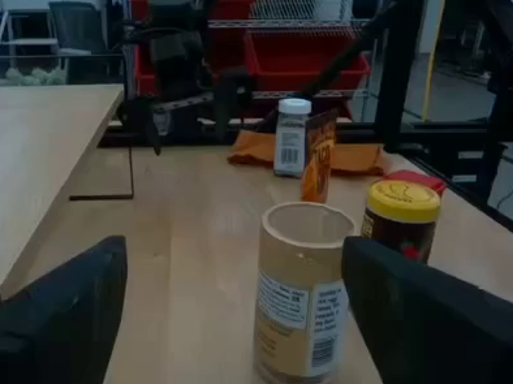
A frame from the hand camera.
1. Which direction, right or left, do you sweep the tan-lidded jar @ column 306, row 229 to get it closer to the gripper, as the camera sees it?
Left.
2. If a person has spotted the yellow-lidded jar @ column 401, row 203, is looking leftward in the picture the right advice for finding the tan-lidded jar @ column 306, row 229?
Yes.
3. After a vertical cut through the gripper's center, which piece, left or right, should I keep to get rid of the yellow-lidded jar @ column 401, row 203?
Left.
